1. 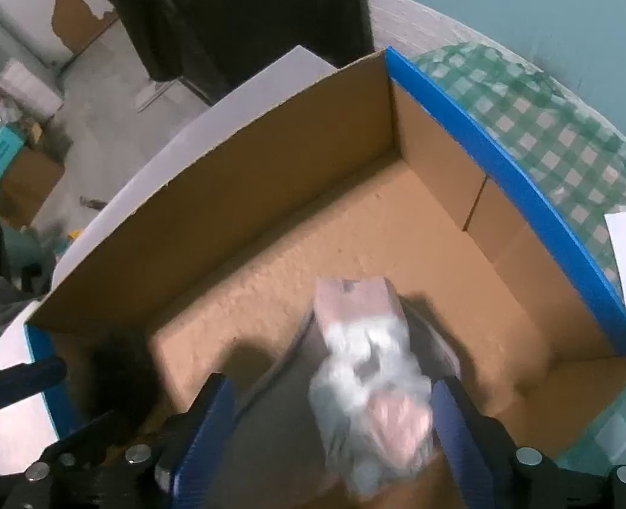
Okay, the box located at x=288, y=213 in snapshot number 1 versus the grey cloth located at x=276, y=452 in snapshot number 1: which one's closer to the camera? The grey cloth
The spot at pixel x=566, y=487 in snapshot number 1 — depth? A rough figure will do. 5cm
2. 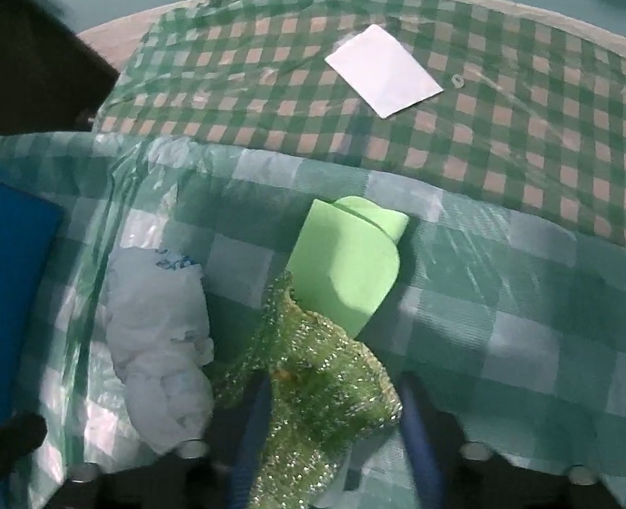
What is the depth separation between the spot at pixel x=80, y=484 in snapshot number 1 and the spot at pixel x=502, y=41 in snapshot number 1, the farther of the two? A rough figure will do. 57cm
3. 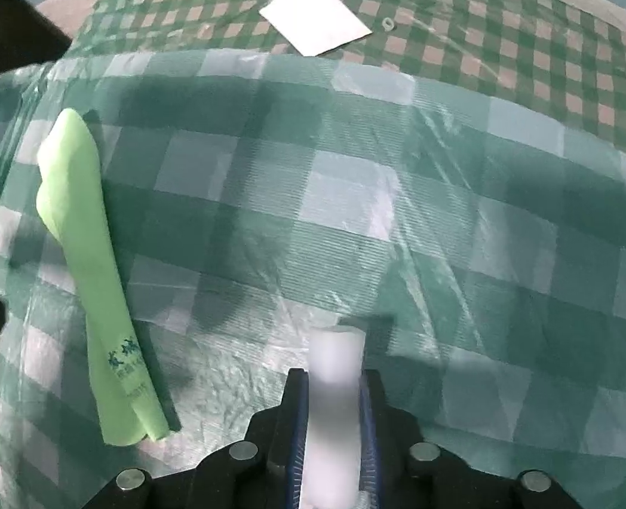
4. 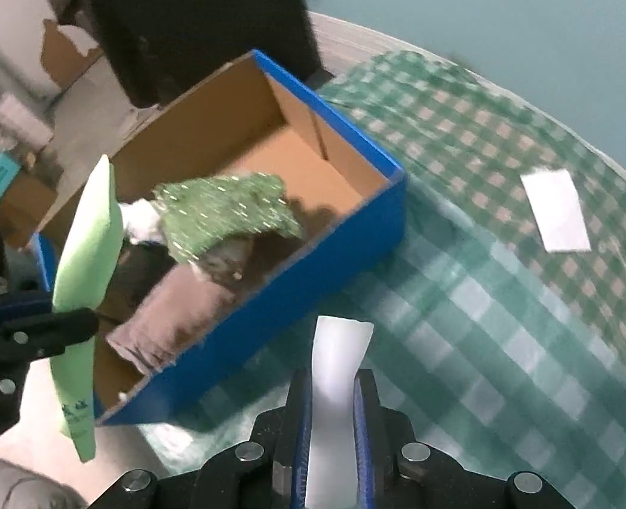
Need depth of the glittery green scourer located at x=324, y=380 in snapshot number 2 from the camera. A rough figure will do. 12cm
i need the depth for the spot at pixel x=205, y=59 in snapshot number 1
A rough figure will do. 72cm
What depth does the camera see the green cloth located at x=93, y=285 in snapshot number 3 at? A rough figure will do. 15cm
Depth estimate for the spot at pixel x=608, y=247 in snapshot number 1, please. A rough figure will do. 52cm
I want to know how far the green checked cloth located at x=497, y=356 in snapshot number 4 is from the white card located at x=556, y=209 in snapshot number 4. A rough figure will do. 52cm
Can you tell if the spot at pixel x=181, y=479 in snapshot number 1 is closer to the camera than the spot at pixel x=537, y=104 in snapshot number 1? Yes
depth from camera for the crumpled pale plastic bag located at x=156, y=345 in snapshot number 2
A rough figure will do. 13cm
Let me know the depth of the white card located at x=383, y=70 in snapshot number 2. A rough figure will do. 54cm
